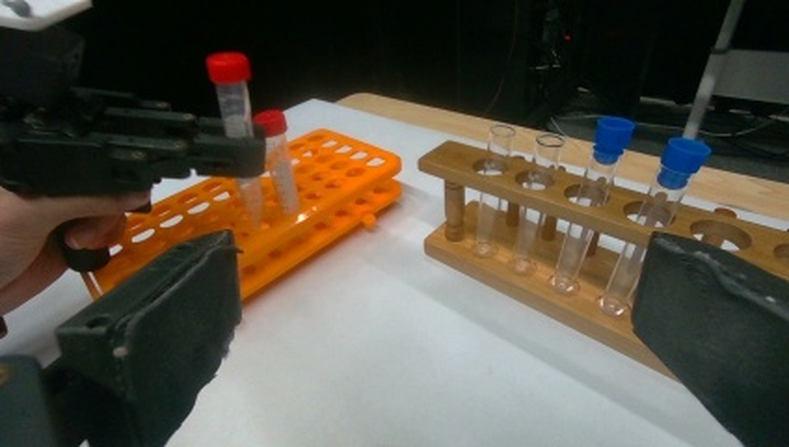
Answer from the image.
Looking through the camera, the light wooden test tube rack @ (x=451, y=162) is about 26.2 centimetres away.
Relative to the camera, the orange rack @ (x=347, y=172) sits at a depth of 34.5 centimetres.
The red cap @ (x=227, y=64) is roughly 2.1 centimetres across.
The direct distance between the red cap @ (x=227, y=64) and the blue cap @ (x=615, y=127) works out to 19.7 centimetres.
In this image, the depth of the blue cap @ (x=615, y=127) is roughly 19.2 centimetres.
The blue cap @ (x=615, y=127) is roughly 1.4 centimetres across.
